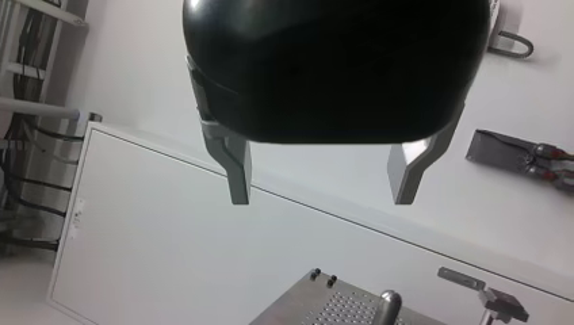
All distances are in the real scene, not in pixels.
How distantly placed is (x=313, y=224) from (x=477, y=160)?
0.542 meters

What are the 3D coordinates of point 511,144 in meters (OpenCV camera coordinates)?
(0.646, -0.092, 1.217)

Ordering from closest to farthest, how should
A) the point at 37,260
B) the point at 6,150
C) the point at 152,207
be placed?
the point at 152,207
the point at 6,150
the point at 37,260

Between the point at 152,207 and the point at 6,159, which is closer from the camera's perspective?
the point at 152,207

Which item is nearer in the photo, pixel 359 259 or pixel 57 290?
pixel 359 259

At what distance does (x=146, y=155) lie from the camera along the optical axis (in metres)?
1.393

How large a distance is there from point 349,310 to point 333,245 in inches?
23.22

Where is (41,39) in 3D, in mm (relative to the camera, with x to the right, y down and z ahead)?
(-1000, -541, 1645)

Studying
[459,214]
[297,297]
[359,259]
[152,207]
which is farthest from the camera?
[152,207]

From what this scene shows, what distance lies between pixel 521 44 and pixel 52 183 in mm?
1870

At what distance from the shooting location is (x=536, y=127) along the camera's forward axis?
122.2 centimetres

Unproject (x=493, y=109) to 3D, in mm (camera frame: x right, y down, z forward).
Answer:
(615, -203, 1260)

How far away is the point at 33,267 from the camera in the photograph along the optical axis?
5.703 feet

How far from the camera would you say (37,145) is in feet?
5.745

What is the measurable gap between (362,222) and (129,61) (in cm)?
118.4

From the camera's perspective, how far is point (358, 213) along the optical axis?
122.9 cm

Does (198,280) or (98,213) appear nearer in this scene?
(198,280)

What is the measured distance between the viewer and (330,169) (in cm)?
144.0

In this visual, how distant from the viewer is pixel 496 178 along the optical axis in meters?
1.266

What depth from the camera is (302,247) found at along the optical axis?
1215mm

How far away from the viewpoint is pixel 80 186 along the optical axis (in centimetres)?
149.2

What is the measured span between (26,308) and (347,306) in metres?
1.365

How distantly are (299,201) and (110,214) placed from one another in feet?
2.308
